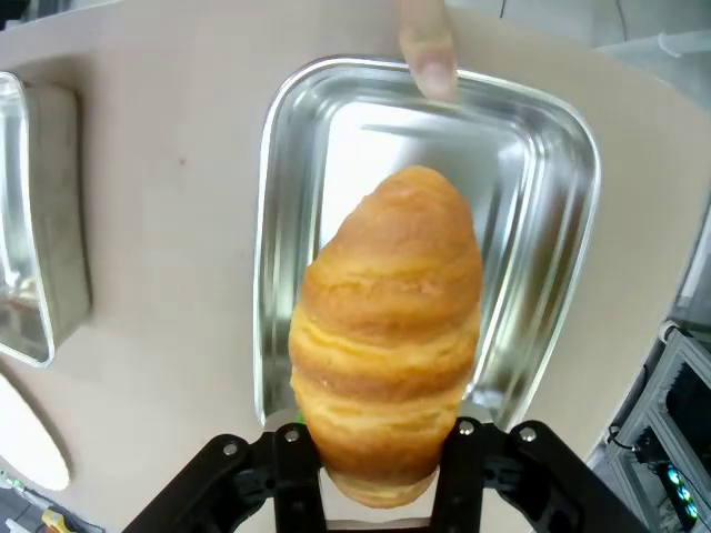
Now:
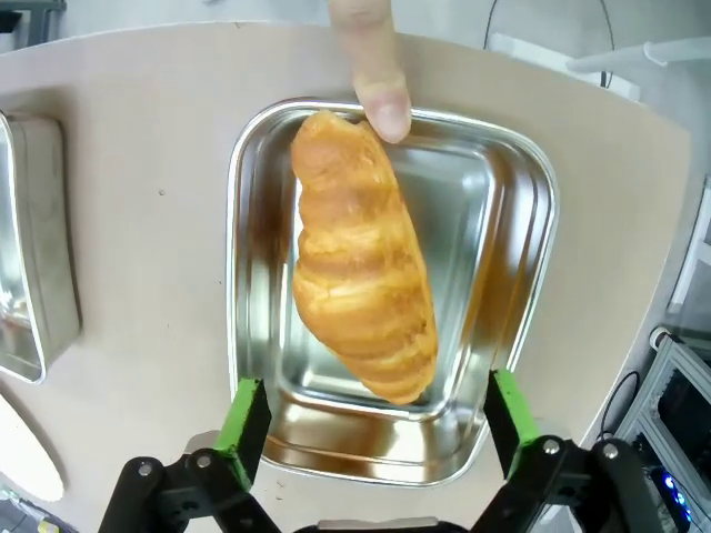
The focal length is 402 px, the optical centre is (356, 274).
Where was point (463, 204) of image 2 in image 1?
[496, 182]
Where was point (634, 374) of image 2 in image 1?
[643, 368]
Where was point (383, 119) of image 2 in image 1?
[428, 76]
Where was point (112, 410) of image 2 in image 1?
[123, 394]
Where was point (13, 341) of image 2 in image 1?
[20, 322]
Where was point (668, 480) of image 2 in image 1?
[673, 475]
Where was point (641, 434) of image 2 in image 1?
[649, 428]
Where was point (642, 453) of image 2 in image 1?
[648, 447]
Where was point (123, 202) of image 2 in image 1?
[141, 173]
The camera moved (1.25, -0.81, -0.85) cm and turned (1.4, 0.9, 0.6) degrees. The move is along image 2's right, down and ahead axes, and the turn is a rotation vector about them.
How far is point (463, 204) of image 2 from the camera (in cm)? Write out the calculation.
In image 1: (496, 182)
Lens distortion: too large to triangulate
Estimated depth ~ 19.4 cm
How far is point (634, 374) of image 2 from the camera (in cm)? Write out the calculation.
In image 1: (643, 368)
Lens distortion: too large to triangulate
Estimated depth ~ 118.7 cm
